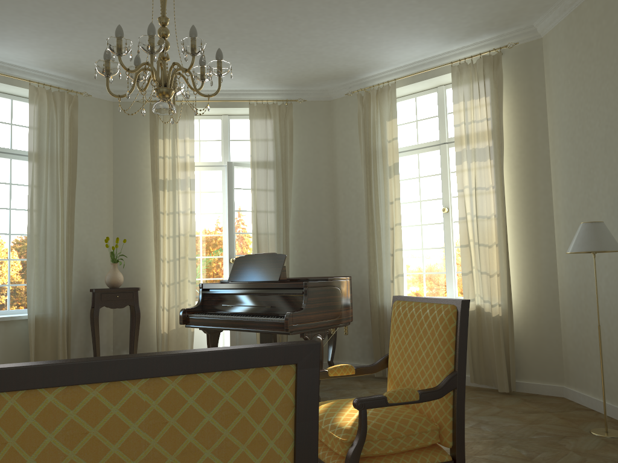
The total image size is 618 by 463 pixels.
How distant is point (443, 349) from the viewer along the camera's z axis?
249cm

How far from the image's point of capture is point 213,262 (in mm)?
7087

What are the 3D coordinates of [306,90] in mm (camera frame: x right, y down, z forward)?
(-27, -1831, 6926)

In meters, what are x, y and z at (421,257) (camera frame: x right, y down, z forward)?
(1.35, 0.32, 6.43)

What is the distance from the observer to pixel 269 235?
6685 millimetres

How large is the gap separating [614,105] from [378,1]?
2.13 meters

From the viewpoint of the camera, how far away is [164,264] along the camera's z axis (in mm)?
6554

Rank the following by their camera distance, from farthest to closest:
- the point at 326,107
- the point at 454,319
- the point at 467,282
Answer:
1. the point at 326,107
2. the point at 467,282
3. the point at 454,319

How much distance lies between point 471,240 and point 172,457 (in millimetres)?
5009

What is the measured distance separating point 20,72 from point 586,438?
648cm

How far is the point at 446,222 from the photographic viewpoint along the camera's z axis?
6.20 meters

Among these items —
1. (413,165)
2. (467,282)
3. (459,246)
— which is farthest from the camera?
(413,165)

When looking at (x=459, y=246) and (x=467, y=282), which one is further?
(x=459, y=246)

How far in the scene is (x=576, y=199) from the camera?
478cm

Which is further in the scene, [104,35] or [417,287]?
[417,287]

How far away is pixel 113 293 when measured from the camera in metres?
6.19

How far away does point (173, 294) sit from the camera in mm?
6539

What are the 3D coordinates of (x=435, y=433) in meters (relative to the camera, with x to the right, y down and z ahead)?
(0.57, 0.91, 2.40)

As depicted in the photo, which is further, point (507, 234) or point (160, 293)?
point (160, 293)

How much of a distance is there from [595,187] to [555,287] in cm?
111

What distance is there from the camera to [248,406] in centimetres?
107

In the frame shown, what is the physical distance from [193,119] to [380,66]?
7.85 ft

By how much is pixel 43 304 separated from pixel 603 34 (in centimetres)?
604
